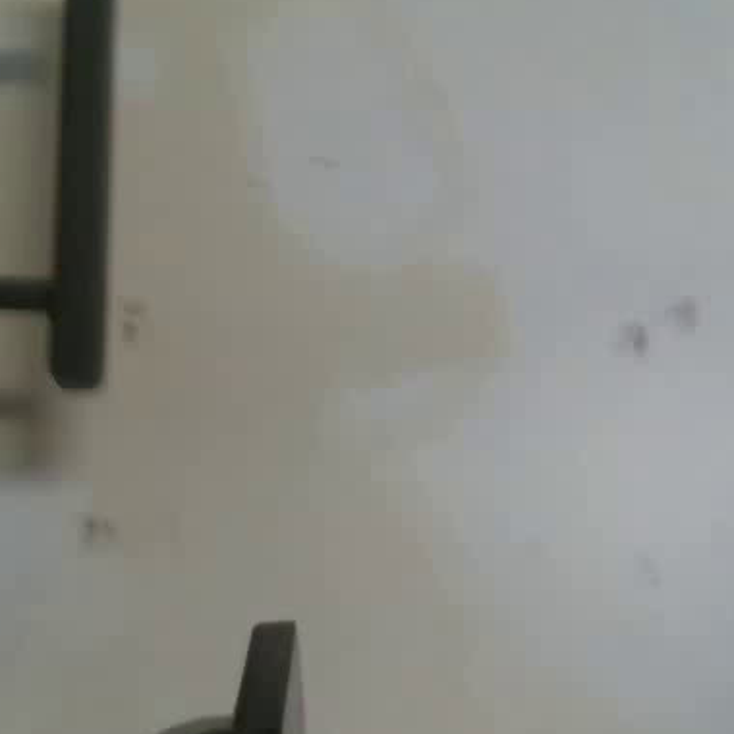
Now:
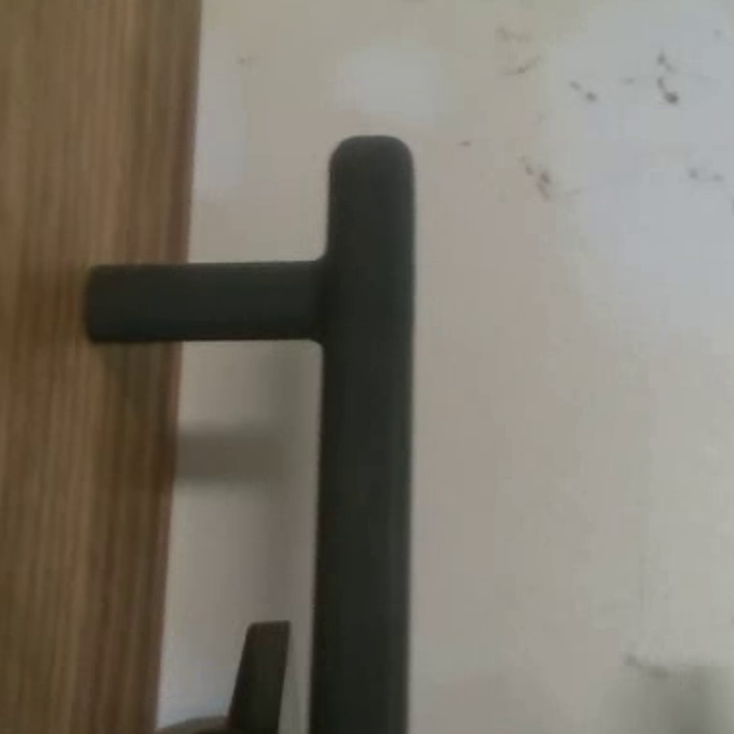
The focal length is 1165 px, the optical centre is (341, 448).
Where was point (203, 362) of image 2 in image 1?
[6, 13]
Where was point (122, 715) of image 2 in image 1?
out of view
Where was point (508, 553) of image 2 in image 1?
[185, 125]
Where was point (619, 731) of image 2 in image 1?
[240, 216]
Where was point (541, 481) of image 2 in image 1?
[206, 88]
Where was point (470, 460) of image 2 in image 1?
[166, 75]
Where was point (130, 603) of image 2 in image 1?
out of view
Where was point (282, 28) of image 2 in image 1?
out of view
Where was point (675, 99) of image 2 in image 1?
out of view
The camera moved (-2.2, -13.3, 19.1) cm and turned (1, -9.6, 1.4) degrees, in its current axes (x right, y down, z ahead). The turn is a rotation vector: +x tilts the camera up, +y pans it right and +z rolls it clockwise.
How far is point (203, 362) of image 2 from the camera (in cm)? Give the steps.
Match in image 1: (6, 13)
Lens distortion: small
With the camera's turn undone = (6, 13) rotated by (-1, 9.6, -1.4) degrees = (201, 56)
Shift in y = 56 - 362 = -306 px
Pixels from centre = 56 - 448 = -392 px
Depth = (focal length · move down - pixels from centre · move ahead) / shift = (1165 · (-13.3) - (-392) · 19.1) / (-306) = (-15494.5 - (-7487.2)) / (-306) = -8007.3 / (-306) = 26.2 cm
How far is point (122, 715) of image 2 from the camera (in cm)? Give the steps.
Match in image 1: out of view, so can't triangulate
Depth ≈ 21.6 cm
